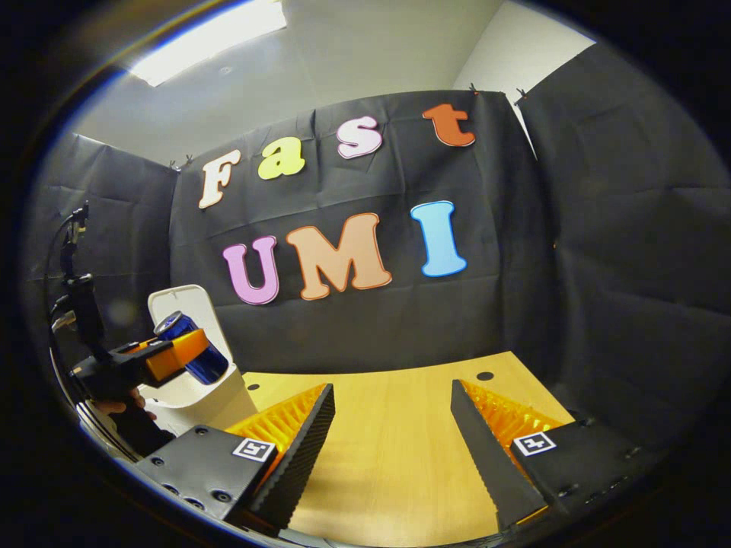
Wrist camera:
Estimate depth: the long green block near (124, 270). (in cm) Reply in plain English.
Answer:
I can't tell, because I don't see any long green block.
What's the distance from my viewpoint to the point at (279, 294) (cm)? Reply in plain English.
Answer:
Approximately 90.7 centimetres.
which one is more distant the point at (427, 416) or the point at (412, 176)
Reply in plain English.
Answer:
The point at (412, 176).
